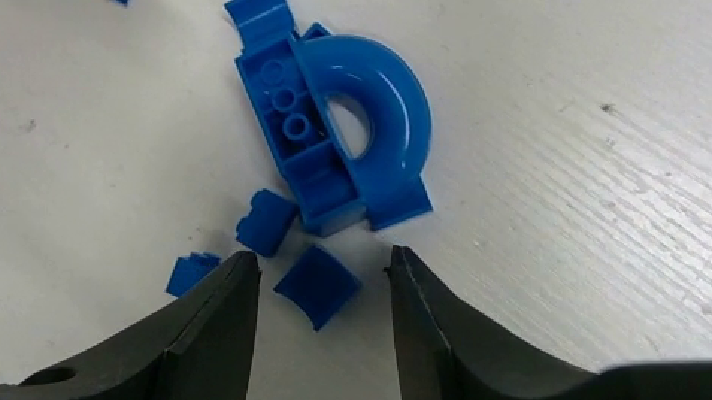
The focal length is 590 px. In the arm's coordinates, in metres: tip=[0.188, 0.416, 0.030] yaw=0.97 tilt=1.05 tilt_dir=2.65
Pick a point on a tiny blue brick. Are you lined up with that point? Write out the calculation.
Tiny blue brick: pixel (320, 285)
Where the gripper would land if it went straight down: (326, 262)
Error right in the image ≈ -0.002 m
Error up in the image ≈ -0.006 m
Image right, in the arm's axes = (cos(yaw), sin(yaw)) = (cos(0.97), sin(0.97)) = (0.565, 0.825)
Image up, in the arm's axes = (-sin(yaw), cos(yaw)) = (-0.825, 0.565)
Move = error right * image right + error up * image up = -0.002 * (0.565, 0.825) + (-0.006) * (-0.825, 0.565) = (0.004, -0.005) m
Goal = tip + move = (0.188, 0.416) + (0.004, -0.005) = (0.192, 0.411) m
Distance to move = sqrt(0.004^2 + (-0.005)^2) = 0.006 m
Lined up (within 0.02 m)? 0.006 < 0.02, so yes
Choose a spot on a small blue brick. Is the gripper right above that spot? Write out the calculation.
Small blue brick: pixel (190, 267)
Where the gripper would land if it went straight down: (326, 262)
Error right in the image ≈ -0.033 m
Error up in the image ≈ -0.001 m
Image right, in the arm's axes = (cos(yaw), sin(yaw)) = (cos(0.97), sin(0.97)) = (0.565, 0.825)
Image up, in the arm's axes = (-sin(yaw), cos(yaw)) = (-0.825, 0.565)
Move = error right * image right + error up * image up = -0.033 * (0.565, 0.825) + (-0.001) * (-0.825, 0.565) = (-0.018, -0.028) m
Goal = tip + move = (0.188, 0.416) + (-0.018, -0.028) = (0.170, 0.388) m
Distance to move = sqrt((-0.018)^2 + (-0.028)^2) = 0.033 m
Lined up (within 0.02 m)? 0.033 >= 0.02, so no
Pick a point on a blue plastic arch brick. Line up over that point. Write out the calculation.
Blue plastic arch brick: pixel (290, 73)
Where the gripper would land if it went straight down: (326, 262)
Error right in the image ≈ -0.006 m
Error up in the image ≈ 0.046 m
Image right, in the arm's axes = (cos(yaw), sin(yaw)) = (cos(0.97), sin(0.97)) = (0.565, 0.825)
Image up, in the arm's axes = (-sin(yaw), cos(yaw)) = (-0.825, 0.565)
Move = error right * image right + error up * image up = -0.006 * (0.565, 0.825) + 0.046 * (-0.825, 0.565) = (-0.041, 0.021) m
Goal = tip + move = (0.188, 0.416) + (-0.041, 0.021) = (0.147, 0.437) m
Distance to move = sqrt((-0.041)^2 + 0.021^2) = 0.046 m
Lined up to begin with (within 0.02 m)? 0.046 >= 0.02, so no
